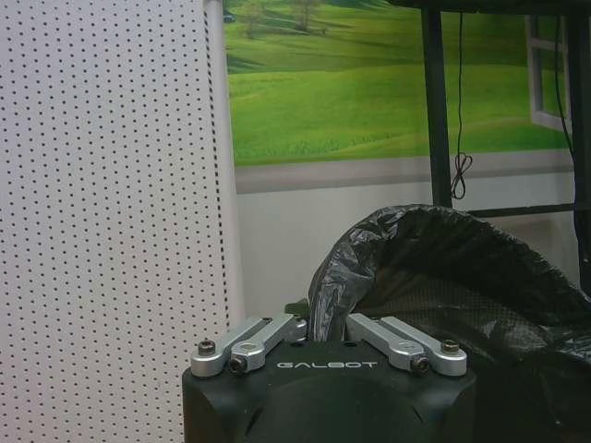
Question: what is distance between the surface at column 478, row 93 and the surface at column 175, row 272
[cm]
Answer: 116.7 centimeters.

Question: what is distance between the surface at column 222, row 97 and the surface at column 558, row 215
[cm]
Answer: 126.8 centimeters.

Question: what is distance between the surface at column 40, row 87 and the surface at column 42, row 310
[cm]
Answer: 34.4 centimeters.

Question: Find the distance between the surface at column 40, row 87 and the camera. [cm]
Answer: 55.1 centimeters.

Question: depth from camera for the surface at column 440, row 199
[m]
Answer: 1.060 meters.

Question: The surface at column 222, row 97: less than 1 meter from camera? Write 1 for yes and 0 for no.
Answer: 1

